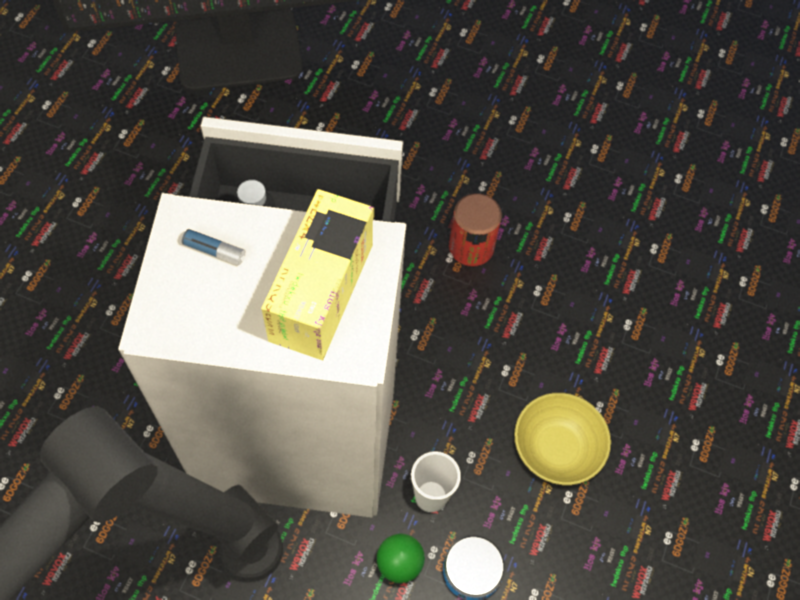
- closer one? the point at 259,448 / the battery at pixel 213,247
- The battery at pixel 213,247
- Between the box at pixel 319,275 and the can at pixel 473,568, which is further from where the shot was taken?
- The can
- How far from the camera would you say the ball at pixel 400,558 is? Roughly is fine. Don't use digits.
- One hundred thirty-four centimetres
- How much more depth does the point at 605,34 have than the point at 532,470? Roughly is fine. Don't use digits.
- Forty-three centimetres
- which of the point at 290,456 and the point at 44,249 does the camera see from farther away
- The point at 44,249
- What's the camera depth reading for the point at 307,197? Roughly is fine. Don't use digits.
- One hundred twenty-one centimetres
